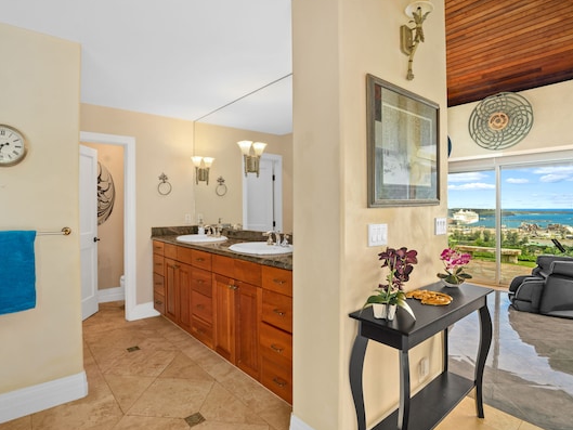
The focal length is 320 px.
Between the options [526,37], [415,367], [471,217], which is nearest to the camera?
[415,367]

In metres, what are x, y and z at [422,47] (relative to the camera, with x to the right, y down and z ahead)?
(0.86, -1.06, 2.00)

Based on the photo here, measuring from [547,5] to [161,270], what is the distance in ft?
15.7

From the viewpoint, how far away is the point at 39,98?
209 cm

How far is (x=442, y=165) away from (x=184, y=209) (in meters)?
3.10

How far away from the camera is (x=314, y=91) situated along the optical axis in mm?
1576

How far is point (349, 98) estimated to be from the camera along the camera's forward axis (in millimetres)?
1492

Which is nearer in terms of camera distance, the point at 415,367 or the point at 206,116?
the point at 415,367

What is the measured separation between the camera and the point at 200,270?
9.33 ft

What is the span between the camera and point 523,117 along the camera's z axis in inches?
180

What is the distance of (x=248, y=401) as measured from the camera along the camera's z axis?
6.92 feet

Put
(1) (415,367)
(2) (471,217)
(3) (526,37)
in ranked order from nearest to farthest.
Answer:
(1) (415,367) → (3) (526,37) → (2) (471,217)

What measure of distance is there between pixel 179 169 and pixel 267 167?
164 cm

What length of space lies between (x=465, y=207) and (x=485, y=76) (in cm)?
213

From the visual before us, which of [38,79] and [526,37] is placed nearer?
[38,79]

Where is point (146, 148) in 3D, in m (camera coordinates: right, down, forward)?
(-1.67, -0.79, 3.79)

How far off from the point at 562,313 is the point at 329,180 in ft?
13.0

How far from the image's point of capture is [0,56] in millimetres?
1970

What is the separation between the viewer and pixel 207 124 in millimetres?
3926

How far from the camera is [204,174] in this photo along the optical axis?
13.1 feet

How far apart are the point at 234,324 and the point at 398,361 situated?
1.18 meters

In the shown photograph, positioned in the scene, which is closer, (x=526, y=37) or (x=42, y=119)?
(x=42, y=119)

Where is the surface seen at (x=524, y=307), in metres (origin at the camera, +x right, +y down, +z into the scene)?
(2.94, 1.13, 3.92)
